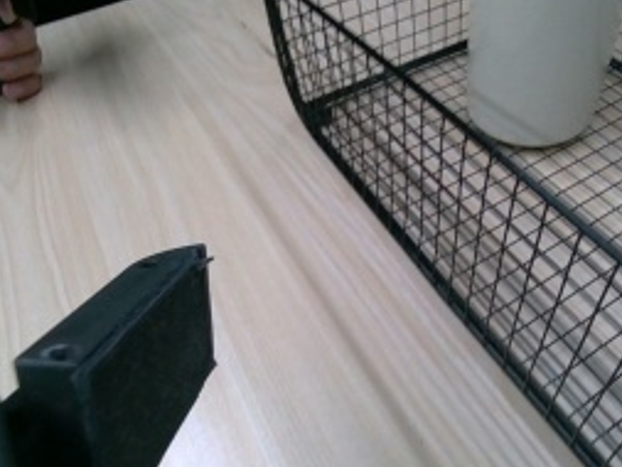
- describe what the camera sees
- A black gripper finger is over a light wood-grain surface next to a black wire mesh basket with a pale cylindrical object in it, and part of a hand shows at the upper left.
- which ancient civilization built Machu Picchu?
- Machu Picchu was built by the Inca in the 15th century.
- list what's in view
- wire basket, pale cylinder, gripper finger, part of a hand, wood-grain surface
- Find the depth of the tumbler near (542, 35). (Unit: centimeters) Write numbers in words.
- Twenty-four centimetres
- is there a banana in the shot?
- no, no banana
